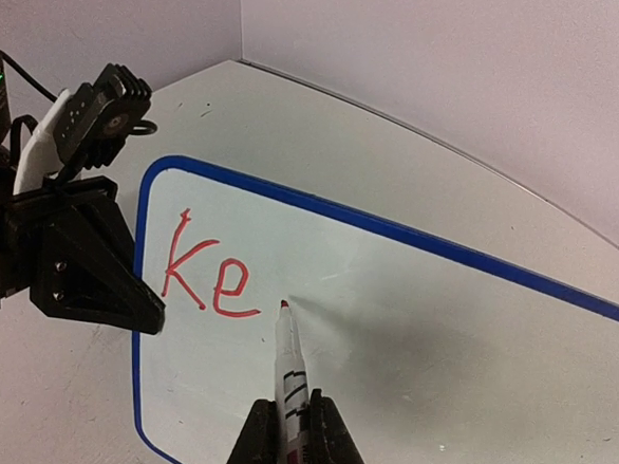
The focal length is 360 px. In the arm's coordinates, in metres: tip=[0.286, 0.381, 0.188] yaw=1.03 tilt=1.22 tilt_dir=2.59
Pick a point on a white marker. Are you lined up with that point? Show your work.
White marker: pixel (295, 370)
Where the gripper would land if lowered vertically: (299, 414)
Error right in the image: about -0.002 m
Error up in the image: about 0.014 m
Image right, in the arm's axes = (cos(yaw), sin(yaw)) = (cos(1.03), sin(1.03)) = (0.515, 0.857)
Image up, in the arm's axes = (-sin(yaw), cos(yaw)) = (-0.857, 0.515)
Move = error right * image right + error up * image up = -0.002 * (0.515, 0.857) + 0.014 * (-0.857, 0.515) = (-0.013, 0.005) m
Goal = tip + move = (0.286, 0.381) + (-0.013, 0.005) = (0.273, 0.386) m
Distance to move = sqrt((-0.013)^2 + 0.005^2) = 0.014 m
Lined up (within 0.02 m)? 0.014 < 0.02, so yes
